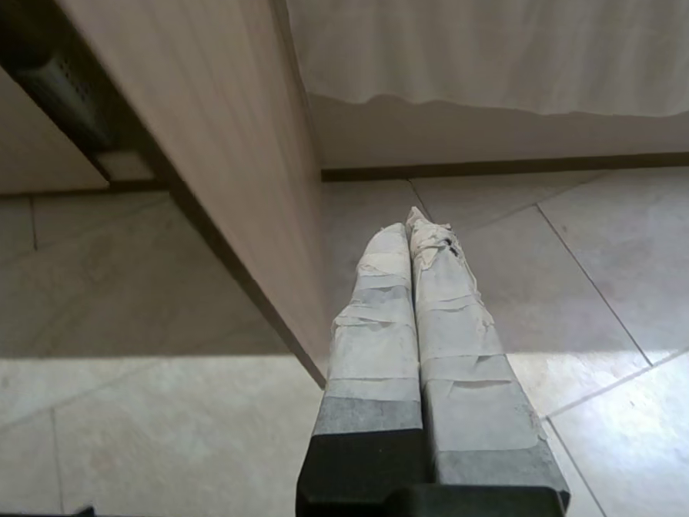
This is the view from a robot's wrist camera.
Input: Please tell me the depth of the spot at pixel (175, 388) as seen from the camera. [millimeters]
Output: I'd estimate 859 millimeters.
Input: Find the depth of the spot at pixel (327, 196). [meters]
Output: It's roughly 1.003 meters from the lens.
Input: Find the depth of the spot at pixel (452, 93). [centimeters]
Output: Its depth is about 77.1 centimeters.
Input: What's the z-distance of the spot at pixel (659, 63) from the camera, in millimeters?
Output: Looks like 695 millimeters.
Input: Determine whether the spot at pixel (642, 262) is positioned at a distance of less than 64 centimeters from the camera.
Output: No.
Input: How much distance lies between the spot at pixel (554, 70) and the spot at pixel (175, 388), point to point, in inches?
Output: I'd say 31.1 inches.
